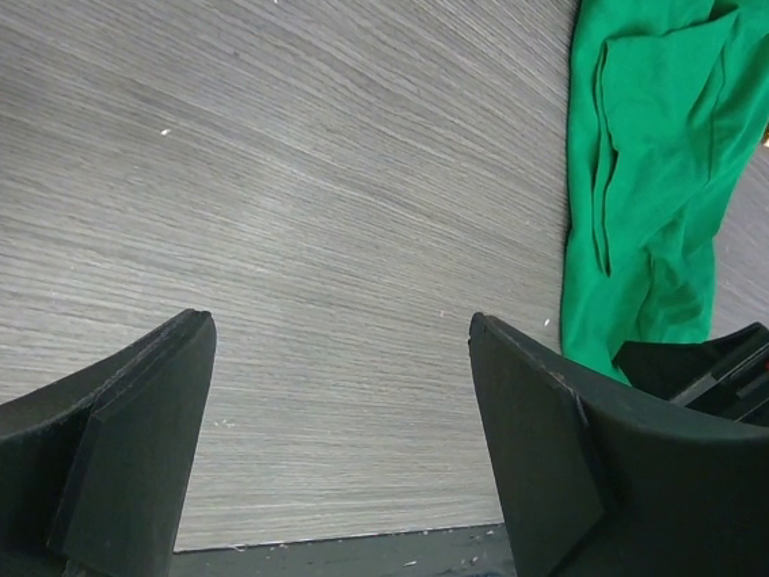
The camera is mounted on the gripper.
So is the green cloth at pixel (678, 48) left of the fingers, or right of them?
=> right
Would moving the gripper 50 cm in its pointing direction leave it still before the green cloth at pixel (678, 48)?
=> no
